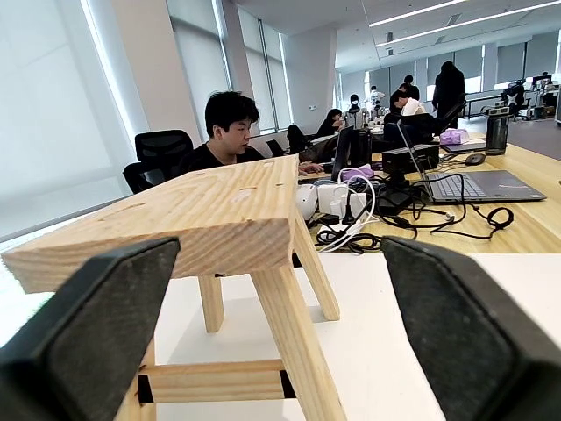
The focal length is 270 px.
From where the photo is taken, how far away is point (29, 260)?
5.04 inches

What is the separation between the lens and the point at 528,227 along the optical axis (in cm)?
54.1

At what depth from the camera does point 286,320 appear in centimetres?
15.6

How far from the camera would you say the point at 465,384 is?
58 millimetres

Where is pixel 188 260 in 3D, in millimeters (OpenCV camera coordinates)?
(-41, 15, 121)

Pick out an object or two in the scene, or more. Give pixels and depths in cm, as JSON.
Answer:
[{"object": "stool", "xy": [202, 219], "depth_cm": 12.4}]

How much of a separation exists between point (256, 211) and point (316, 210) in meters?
0.618

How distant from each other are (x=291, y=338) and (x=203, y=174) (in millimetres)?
201

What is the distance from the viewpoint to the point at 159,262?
0.085 meters

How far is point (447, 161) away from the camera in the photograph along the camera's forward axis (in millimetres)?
1225

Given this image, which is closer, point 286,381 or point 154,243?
point 154,243

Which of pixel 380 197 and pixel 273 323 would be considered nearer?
pixel 273 323

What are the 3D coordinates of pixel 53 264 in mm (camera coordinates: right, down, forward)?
(-109, 18, 128)

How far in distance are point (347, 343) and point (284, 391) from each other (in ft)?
0.590

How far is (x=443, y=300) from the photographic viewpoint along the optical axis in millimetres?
65

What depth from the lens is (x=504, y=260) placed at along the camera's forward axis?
1.437ft

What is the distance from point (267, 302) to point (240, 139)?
109.3 centimetres

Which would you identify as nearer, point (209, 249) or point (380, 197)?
point (209, 249)
